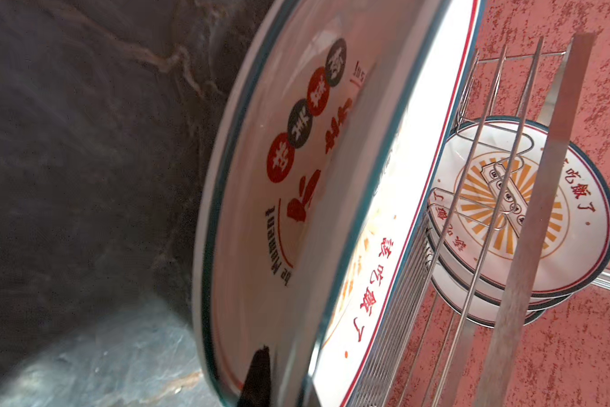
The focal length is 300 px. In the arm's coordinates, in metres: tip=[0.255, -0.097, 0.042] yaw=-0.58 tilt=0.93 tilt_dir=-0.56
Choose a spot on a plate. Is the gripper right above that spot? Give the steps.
Plate: pixel (581, 232)
Where the gripper would land: (200, 313)
Error right in the image ≈ 0.334 m
Error up in the image ≈ -0.078 m (measured parallel to the ground, though from here the point appears above the landing spot)
Image right, in the arm's axes = (cos(yaw), sin(yaw)) = (cos(-0.58), sin(-0.58)) = (0.836, -0.548)
Image up, in the arm's axes = (-sin(yaw), cos(yaw)) = (0.548, 0.836)
Move = error right × image right + error up × image up = 0.334 × (0.836, -0.548) + (-0.078) × (0.548, 0.836) = (0.236, -0.248) m
Target = tip + move = (0.255, -0.097) + (0.236, -0.248) = (0.491, -0.345) m
Length of the move = √(0.236² + (-0.248)²) = 0.342 m
Lined up (within 0.02 m)? 0.342 ≥ 0.02, so no
